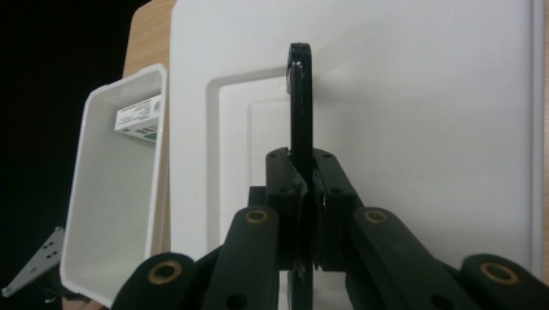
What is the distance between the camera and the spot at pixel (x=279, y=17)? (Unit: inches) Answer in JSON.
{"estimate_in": 4.8}
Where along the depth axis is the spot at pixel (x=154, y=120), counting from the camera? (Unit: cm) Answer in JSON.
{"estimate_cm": 33.3}
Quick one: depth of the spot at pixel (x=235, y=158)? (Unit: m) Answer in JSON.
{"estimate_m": 0.147}
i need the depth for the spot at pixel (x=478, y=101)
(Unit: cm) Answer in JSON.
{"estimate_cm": 8.4}
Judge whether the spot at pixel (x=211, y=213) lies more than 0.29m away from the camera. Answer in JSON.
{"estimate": false}
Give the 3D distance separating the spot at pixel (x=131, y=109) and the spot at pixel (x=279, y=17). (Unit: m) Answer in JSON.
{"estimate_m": 0.301}
